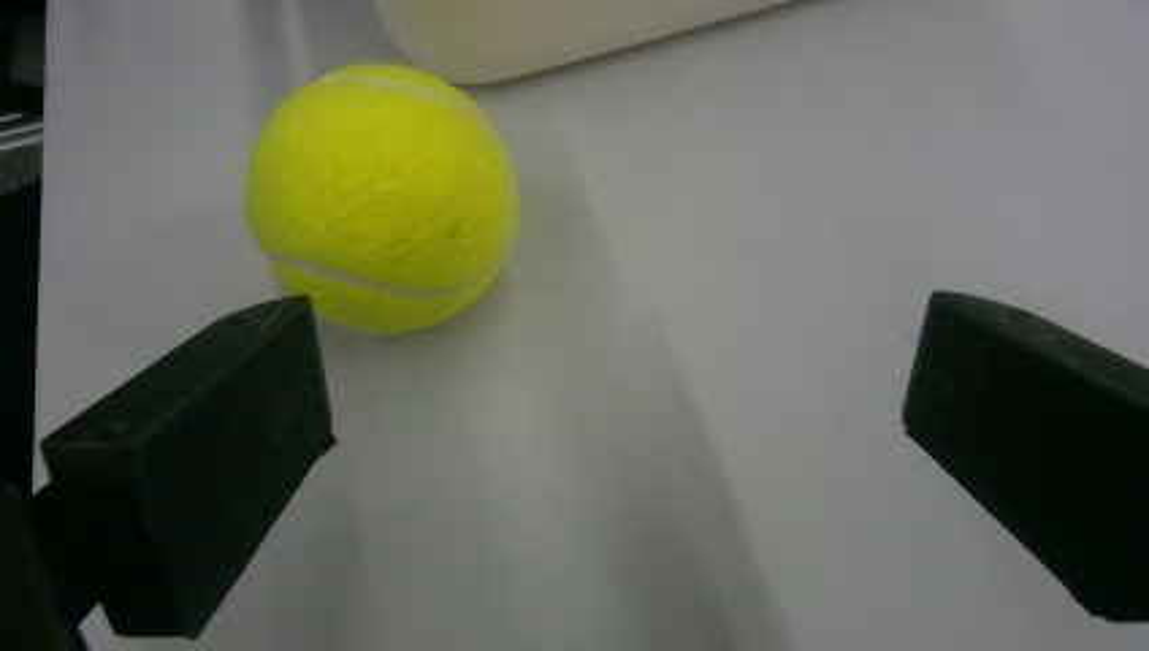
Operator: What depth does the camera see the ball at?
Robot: Approx. 0.127 m.
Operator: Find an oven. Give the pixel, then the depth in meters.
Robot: I can't spot any oven.
